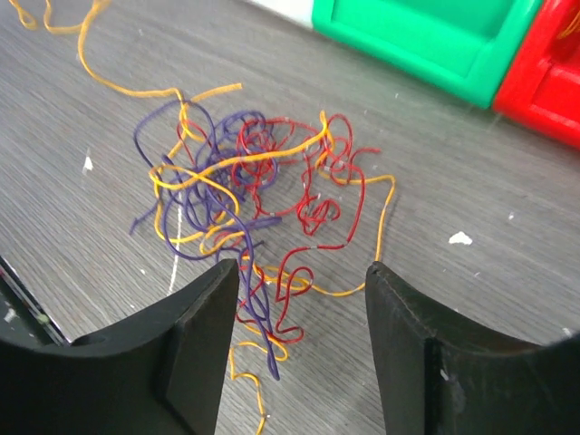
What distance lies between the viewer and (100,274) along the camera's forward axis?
277 mm

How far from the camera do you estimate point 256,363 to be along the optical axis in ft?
0.710

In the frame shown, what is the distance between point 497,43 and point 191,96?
0.212 meters

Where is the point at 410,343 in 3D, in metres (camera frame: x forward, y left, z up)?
(0.086, -0.027, -0.028)

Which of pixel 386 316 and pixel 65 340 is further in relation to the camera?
pixel 65 340

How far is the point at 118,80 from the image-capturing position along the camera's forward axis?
33.9cm

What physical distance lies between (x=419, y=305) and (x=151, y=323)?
63 mm

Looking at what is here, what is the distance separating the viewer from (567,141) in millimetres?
170

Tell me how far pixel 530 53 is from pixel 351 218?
4.56 inches

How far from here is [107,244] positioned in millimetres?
284

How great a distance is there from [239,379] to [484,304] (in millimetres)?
135

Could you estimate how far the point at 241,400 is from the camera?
0.213 m

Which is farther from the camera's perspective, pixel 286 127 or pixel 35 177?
pixel 35 177

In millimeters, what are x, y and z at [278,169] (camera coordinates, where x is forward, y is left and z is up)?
(252, 7, 31)

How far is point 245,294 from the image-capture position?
233mm

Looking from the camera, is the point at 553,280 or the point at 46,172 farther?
the point at 46,172

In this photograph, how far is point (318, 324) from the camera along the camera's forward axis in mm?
211

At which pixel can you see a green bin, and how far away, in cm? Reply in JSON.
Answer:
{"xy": [435, 50], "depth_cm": 19.6}
